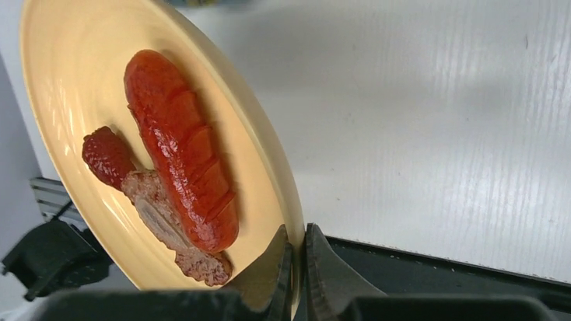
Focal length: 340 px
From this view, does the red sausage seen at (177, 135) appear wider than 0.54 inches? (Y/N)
Y.
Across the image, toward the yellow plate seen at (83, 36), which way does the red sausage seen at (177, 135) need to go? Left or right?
Left.
